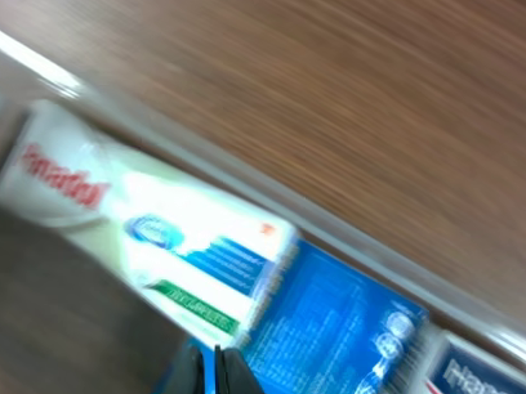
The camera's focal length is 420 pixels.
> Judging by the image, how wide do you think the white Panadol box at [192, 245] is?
4.8 centimeters
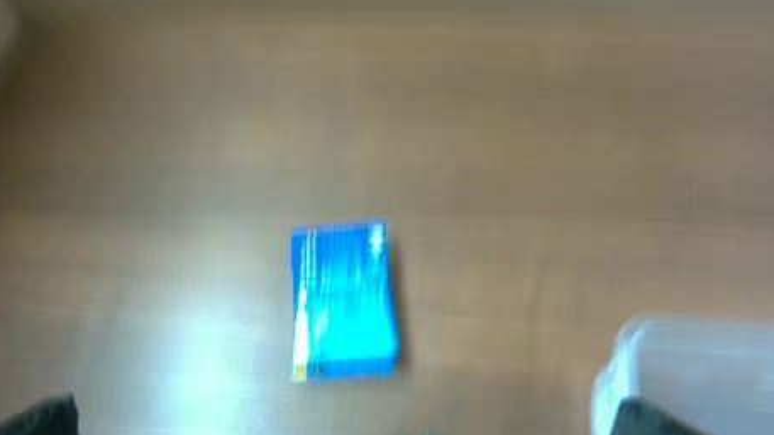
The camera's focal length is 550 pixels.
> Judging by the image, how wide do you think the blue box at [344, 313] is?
8.0 centimeters
